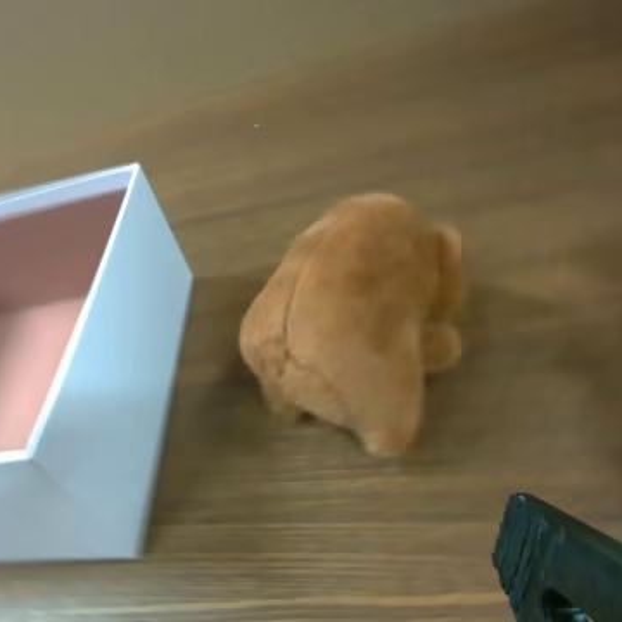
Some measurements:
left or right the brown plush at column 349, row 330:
Right.
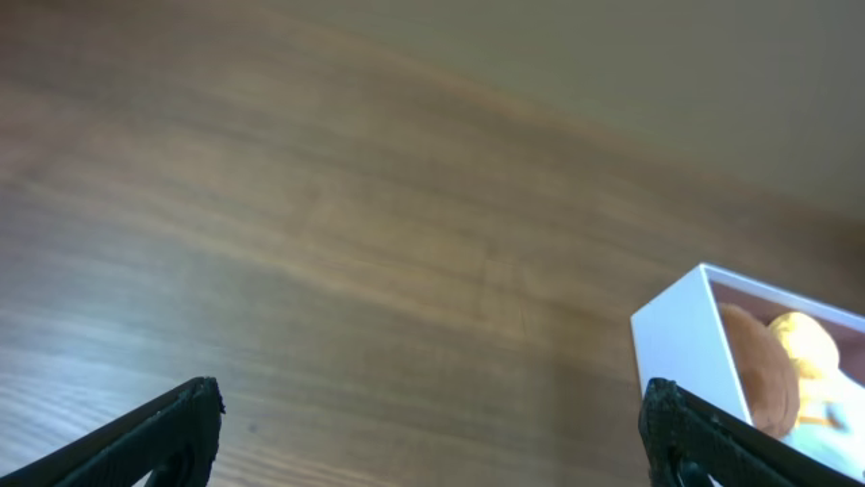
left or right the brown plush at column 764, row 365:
Right.
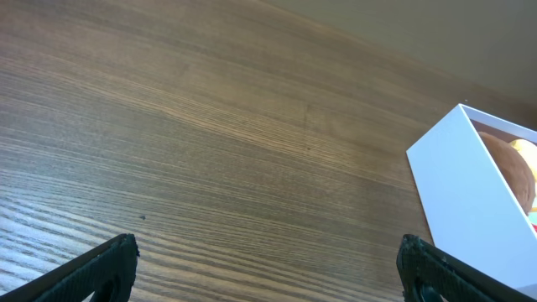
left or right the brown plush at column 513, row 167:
Right.
